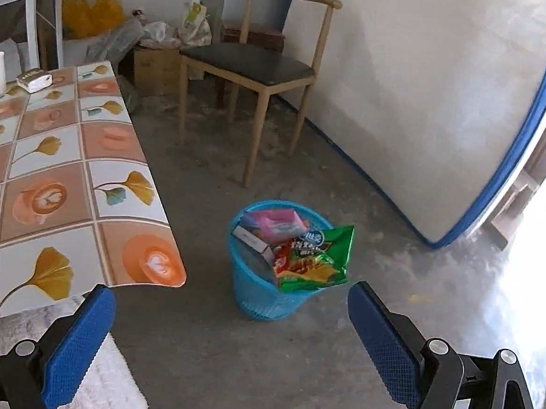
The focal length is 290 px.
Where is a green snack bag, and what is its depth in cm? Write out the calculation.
Position in the image: (318, 258)
Edges: (274, 264), (350, 256)
Span in the image = sqrt((350 - 274)**2 + (264 - 256)**2) = 76 px
Physical span ~ 15.7 cm
Depth = focal length * physical span / span in the image = 290 * 15.7 / 76 = 59.9 cm
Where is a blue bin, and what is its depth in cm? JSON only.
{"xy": [274, 275], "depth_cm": 55.3}
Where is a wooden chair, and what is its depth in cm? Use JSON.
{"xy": [257, 65], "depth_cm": 85.6}
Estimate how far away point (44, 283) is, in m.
0.177
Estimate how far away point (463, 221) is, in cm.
78.9
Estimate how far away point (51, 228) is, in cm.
21.5
